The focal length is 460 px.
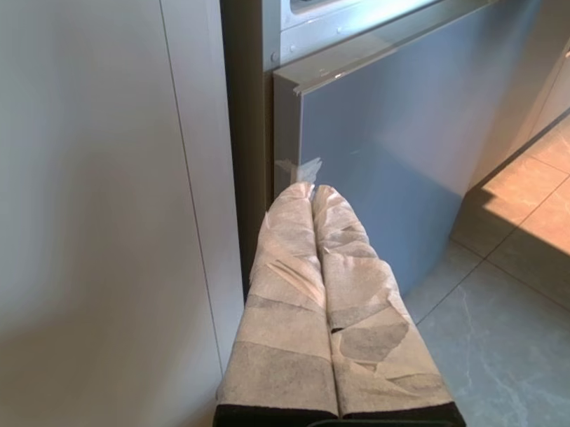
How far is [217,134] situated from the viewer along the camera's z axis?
0.550m

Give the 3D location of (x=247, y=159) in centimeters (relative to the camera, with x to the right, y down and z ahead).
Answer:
(-5.4, -7.5, 63.0)

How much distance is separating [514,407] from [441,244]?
41.0 centimetres

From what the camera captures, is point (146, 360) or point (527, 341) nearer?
point (146, 360)

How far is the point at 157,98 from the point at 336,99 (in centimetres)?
20.2

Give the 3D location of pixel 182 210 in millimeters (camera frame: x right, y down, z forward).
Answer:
(-131, -5, 575)

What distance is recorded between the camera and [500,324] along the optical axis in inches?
47.40

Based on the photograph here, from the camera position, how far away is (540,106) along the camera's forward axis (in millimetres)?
1498

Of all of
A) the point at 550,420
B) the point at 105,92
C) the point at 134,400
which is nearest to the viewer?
the point at 105,92

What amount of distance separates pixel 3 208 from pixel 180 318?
346mm

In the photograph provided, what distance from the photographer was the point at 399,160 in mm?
753

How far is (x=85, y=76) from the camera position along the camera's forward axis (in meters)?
0.398

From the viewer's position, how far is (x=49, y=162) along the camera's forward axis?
1.367 feet

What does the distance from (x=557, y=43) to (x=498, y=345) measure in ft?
2.700

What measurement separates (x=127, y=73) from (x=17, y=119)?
0.103 meters

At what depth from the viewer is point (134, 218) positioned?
0.525 metres

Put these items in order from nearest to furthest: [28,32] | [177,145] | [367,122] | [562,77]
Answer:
1. [28,32]
2. [177,145]
3. [367,122]
4. [562,77]

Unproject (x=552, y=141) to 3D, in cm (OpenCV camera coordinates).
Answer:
(99.9, -27.4, 178.8)

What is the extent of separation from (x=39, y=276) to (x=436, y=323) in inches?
39.10

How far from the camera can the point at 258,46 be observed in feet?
1.670

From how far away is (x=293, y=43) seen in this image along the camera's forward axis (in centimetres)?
53.9

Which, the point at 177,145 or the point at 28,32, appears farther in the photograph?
the point at 177,145

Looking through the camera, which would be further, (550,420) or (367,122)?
(550,420)
